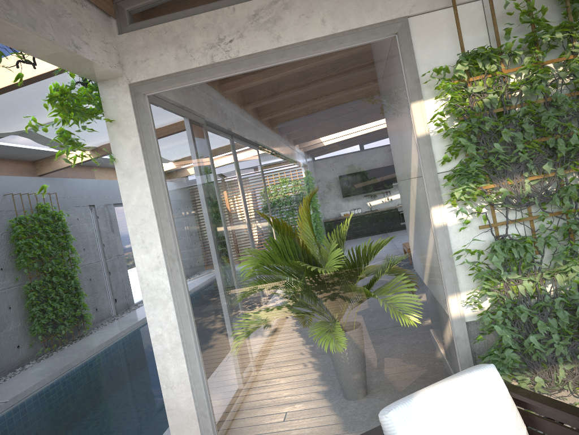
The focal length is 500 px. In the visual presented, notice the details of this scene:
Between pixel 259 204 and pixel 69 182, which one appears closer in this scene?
pixel 259 204

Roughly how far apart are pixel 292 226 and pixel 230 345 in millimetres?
895

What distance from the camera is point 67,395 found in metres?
6.12

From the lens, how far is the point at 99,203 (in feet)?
36.6

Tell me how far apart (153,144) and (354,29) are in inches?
58.0

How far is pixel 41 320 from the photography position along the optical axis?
813 centimetres

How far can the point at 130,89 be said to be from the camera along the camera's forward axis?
3.30m

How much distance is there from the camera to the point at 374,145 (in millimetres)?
3153

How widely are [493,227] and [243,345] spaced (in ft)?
5.78

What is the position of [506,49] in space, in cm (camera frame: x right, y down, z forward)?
(122, -94, 282)

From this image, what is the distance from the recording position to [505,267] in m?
2.95

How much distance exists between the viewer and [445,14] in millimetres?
3032

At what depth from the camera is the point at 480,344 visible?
3182 mm

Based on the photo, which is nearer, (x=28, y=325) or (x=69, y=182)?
(x=28, y=325)

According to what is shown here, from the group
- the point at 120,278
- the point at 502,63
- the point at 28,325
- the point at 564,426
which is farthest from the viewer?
the point at 120,278

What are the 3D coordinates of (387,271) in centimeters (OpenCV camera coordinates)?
(62, 34, 318)

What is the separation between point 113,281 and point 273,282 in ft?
28.7

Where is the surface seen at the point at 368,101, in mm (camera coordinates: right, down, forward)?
(494, -728, 3141)

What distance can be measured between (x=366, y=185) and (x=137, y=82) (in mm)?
1636

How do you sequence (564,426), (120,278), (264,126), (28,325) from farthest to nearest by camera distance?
(120,278) → (28,325) → (264,126) → (564,426)

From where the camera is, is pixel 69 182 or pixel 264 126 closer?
pixel 264 126

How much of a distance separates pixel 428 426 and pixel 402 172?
1.56 meters

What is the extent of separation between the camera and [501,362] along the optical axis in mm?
2906
